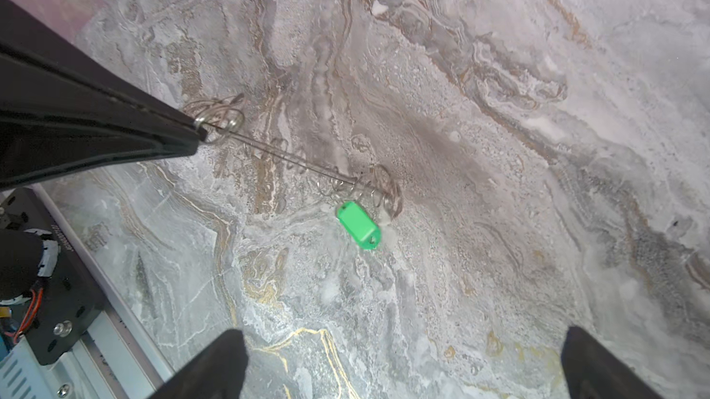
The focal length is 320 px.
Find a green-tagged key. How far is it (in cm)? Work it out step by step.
Pixel: (360, 225)
Edges: (341, 204), (377, 246)
Apparent size = √((377 − 341)² + (246 − 204)²) = 55 px
Actual size ≈ 4.6 cm
Depth = focal length × actual size / apparent size = 320 × 4.6 / 55 = 26.8 cm
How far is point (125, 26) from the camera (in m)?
0.449
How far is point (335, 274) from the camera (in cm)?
28.7
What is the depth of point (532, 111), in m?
0.303
